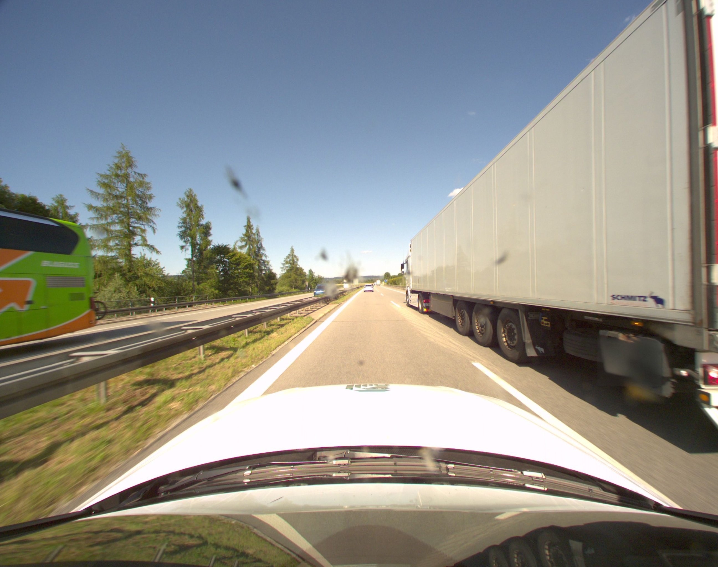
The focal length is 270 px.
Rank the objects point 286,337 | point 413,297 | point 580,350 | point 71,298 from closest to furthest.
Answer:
point 580,350 < point 286,337 < point 71,298 < point 413,297

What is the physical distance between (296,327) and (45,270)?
750 centimetres

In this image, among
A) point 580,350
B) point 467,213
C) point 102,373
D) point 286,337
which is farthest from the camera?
point 286,337

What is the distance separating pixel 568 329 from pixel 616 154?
6.96 feet

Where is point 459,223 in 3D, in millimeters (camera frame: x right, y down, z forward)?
(2648, -1590, 7448)

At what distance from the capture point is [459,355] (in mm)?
5432

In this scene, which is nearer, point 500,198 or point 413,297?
point 500,198

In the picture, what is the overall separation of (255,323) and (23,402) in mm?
4803

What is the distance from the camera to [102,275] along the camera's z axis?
382 inches

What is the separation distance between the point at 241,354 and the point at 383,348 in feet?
10.0

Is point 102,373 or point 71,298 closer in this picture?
point 102,373

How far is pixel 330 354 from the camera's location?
19.0 feet

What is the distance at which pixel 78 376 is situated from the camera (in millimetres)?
2832

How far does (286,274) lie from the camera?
224ft

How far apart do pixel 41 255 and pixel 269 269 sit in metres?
41.9

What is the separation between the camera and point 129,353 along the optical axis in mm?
3419

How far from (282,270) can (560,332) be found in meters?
70.1

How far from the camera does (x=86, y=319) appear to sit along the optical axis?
9033 millimetres

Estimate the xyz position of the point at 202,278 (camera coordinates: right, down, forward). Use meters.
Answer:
(-18.80, -0.34, 31.29)

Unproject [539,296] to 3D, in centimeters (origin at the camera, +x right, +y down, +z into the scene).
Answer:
(266, 22, 408)

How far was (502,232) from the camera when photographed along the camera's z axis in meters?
5.11

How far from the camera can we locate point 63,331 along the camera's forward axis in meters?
8.50

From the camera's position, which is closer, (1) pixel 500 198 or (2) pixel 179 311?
(1) pixel 500 198
